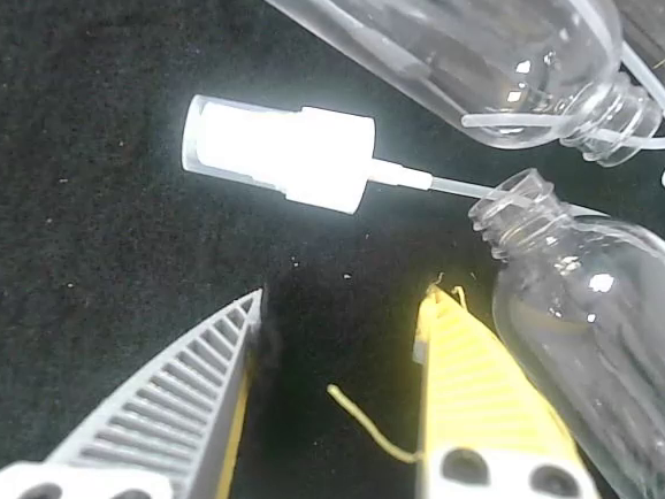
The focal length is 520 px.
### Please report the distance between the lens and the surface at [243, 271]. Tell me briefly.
It's roughly 148 mm from the lens.

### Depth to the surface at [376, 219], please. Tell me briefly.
I'd say 152 mm.

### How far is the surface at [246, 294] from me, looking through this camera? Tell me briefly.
I'd estimate 147 mm.

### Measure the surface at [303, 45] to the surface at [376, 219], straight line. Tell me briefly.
roughly 55 mm

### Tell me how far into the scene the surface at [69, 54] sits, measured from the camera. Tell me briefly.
About 145 mm from the camera.

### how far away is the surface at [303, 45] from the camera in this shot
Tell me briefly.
Estimated at 150 mm.

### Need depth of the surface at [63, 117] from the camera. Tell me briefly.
Maybe 142 mm.

